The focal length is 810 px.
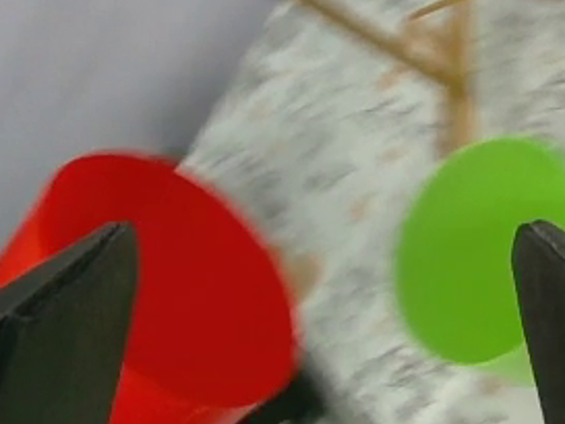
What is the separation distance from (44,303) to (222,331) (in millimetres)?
118

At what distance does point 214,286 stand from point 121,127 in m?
0.641

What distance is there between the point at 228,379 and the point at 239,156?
21.24 inches

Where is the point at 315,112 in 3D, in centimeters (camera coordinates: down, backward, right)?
(-8.4, -67.3, 2.8)

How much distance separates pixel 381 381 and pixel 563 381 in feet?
1.343

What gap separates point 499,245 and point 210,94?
23.02 inches

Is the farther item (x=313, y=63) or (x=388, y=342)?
(x=313, y=63)

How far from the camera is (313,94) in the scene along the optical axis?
0.683 meters

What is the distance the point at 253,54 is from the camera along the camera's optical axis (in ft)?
2.570

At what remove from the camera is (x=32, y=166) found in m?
0.823

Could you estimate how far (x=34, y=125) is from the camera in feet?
2.637

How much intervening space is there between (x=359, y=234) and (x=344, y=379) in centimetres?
10.2

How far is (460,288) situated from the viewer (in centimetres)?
31.7

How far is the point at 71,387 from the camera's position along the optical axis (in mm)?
114

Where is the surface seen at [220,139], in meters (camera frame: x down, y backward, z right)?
(-0.070, -0.776, -0.058)

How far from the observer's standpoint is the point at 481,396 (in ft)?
1.507

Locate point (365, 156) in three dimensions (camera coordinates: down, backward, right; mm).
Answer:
(-42, -604, 62)

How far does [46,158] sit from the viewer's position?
2.708 ft

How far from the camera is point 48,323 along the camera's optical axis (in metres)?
0.105
